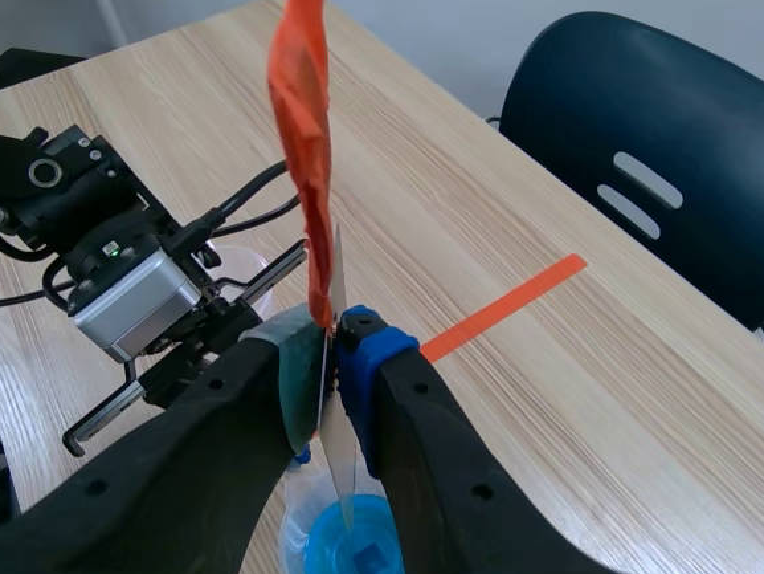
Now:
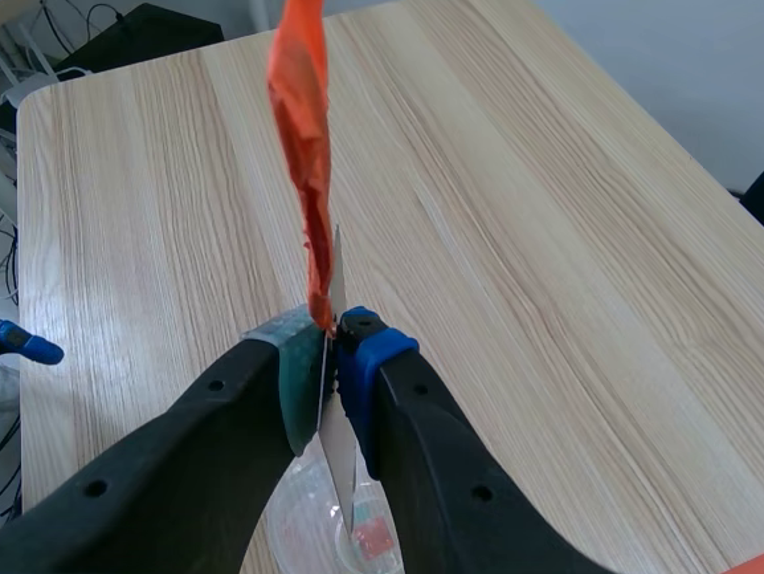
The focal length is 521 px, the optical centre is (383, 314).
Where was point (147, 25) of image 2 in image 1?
[17, 66]
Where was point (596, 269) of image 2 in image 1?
[382, 169]
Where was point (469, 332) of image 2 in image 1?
[298, 222]
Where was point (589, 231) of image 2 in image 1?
[377, 147]
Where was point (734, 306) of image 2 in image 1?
[474, 176]
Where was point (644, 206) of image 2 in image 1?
[414, 125]
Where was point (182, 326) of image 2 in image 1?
hidden
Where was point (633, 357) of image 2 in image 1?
[409, 216]
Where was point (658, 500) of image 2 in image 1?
[427, 292]
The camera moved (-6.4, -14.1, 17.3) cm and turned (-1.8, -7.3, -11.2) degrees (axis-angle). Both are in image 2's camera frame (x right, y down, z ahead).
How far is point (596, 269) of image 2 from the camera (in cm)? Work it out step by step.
In image 1: (382, 169)
Lens distortion: small
Without the rotation = (382, 169) rotated by (1.8, 7.3, 11.2) degrees = (479, 159)
Disparity in x = 479 - 596 = -117 px
Pixels from centre = 479 - 383 = 96 px
Depth = (focal length × move right - pixels from centre × move ahead) / disparity = (521 × (-6.4) - 96 × 17.3) / (-117) = (-3334.4 - 1660.8) / (-117) = -4995.2 / (-117) = 42.7 cm
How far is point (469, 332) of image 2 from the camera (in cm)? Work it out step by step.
In image 1: (298, 222)
Lens distortion: small
Without the rotation = (298, 222) rotated by (1.8, 7.3, 11.2) degrees = (385, 198)
Disparity in y = 198 - 332 = -134 px
Pixels from centre = 198 - 314 = -116 px
Depth = (focal length × move down - pixels from centre × move ahead) / disparity = (521 × (-14.1) - (-116) × 17.3) / (-134) = (-7346.1 - (-2006.8)) / (-134) = -5339.3 / (-134) = 39.8 cm
